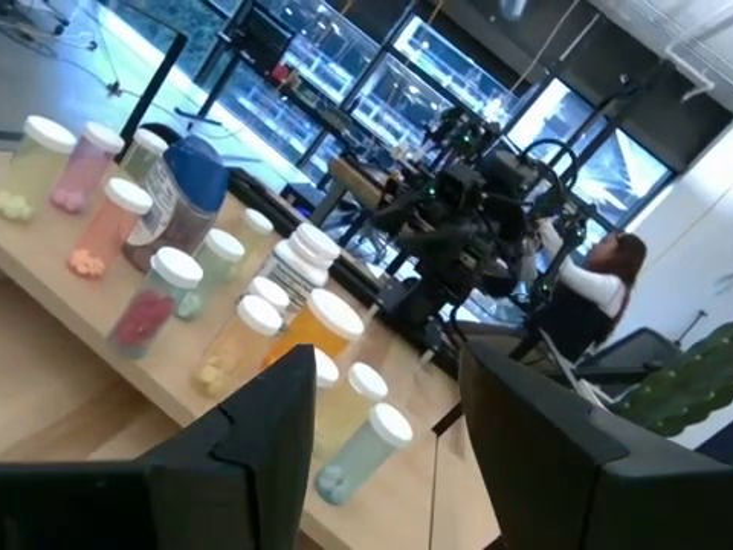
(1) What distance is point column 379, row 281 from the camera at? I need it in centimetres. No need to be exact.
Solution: around 79 cm
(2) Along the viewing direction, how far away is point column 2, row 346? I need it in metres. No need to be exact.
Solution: around 0.26 m
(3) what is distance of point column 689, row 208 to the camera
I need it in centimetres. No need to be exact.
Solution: around 368 cm
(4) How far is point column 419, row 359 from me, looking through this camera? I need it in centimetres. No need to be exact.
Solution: around 71 cm
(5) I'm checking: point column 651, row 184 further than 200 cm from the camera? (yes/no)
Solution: yes
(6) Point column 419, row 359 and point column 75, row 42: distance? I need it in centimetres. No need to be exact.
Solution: around 387 cm
